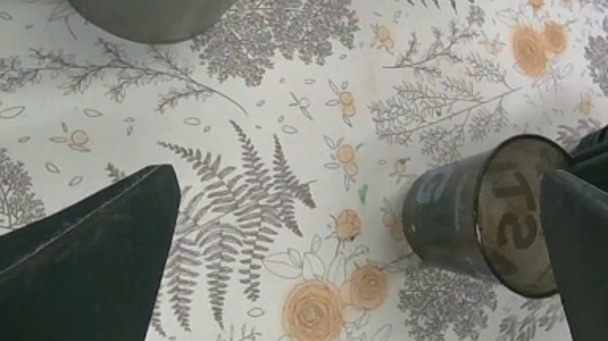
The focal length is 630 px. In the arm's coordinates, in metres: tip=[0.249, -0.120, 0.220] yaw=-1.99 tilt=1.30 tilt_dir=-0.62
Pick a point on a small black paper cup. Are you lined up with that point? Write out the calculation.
Small black paper cup: pixel (472, 210)
Where the gripper would land if it went straight down: (124, 262)
Offset right in the picture ~ 0.146 m
Offset up in the picture ~ 0.028 m
Picture right, in the arm's axes = (cos(yaw), sin(yaw)) = (cos(-1.99), sin(-1.99)) = (-0.407, -0.913)
Picture up, in the arm's axes = (-sin(yaw), cos(yaw)) = (0.913, -0.407)
Move = offset right * picture right + offset up * picture up = 0.146 * (-0.407, -0.913) + 0.028 * (0.913, -0.407) = (-0.034, -0.145) m
Goal = tip + move = (0.249, -0.120) + (-0.034, -0.145) = (0.215, -0.265) m
Length of the move = sqrt((-0.034)**2 + (-0.145)**2) = 0.149 m
Lined up (within 0.02 m)? 0.149 >= 0.02, so no
